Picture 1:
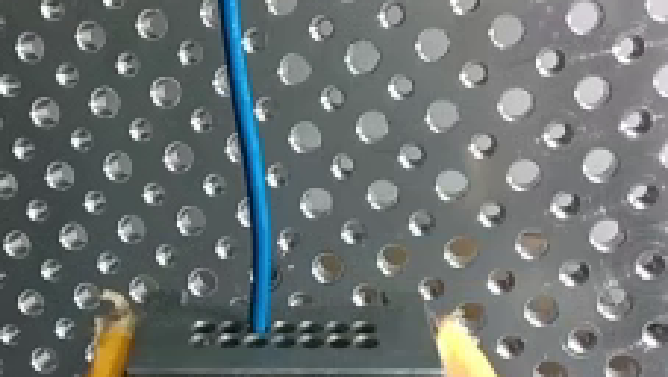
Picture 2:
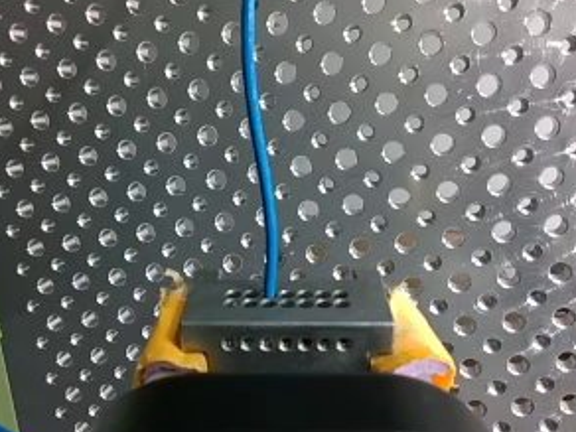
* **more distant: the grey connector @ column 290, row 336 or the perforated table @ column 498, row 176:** The perforated table.
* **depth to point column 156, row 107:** 26.9 centimeters.
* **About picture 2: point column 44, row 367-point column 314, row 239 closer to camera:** Point column 314, row 239.
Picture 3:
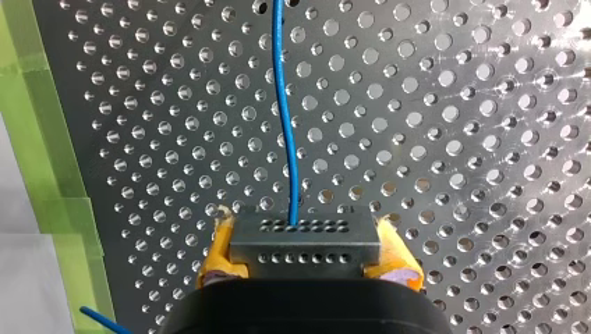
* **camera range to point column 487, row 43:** 23.0 centimeters.
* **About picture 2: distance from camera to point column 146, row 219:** 28.1 centimeters.
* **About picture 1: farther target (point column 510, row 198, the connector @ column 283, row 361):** Point column 510, row 198.
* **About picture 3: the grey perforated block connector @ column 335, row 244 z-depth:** 11.2 centimeters.
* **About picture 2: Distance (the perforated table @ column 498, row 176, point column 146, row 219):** 15.8 centimeters.
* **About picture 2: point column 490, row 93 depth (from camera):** 24.2 centimeters.
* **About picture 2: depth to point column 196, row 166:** 27.1 centimeters.
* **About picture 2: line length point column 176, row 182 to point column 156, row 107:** 3.5 centimeters.
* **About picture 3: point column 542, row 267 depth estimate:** 25.3 centimeters.
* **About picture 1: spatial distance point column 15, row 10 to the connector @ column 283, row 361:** 19.4 centimeters.
